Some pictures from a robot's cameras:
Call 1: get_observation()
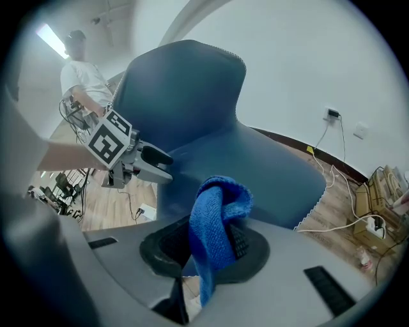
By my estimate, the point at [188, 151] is 32.9 centimeters from the camera.
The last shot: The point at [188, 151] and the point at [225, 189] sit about 25.2 centimeters from each other.
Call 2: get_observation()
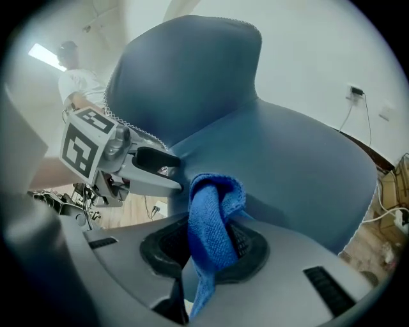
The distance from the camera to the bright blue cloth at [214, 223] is 6.8 centimeters.
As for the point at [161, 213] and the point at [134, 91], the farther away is the point at [161, 213].
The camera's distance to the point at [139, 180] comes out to 10.9 centimeters.
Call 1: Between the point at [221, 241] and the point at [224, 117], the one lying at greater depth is the point at [224, 117].
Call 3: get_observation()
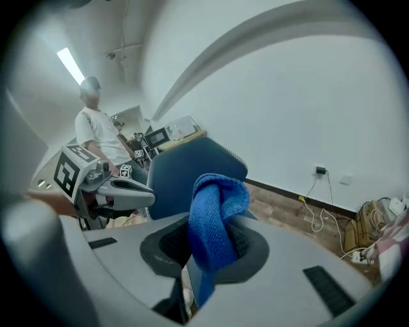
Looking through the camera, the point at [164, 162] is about 36.2 centimeters away.
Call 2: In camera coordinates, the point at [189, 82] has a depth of 21.1 centimeters.
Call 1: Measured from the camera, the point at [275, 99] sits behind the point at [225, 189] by 50.2 centimeters.
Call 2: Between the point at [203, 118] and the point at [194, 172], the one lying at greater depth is the point at [203, 118].
